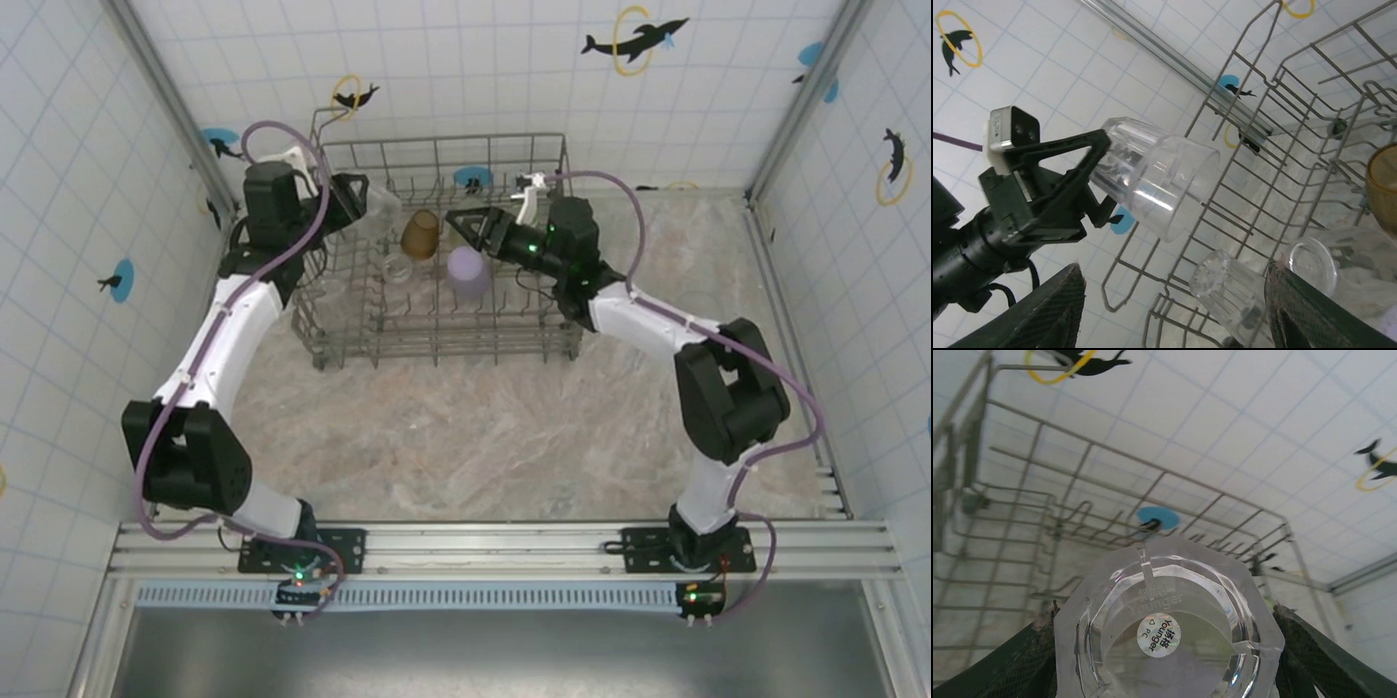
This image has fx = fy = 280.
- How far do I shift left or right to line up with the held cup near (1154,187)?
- Maybe 1.3 cm to the left.
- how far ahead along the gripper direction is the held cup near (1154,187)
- Close to 11.1 cm.
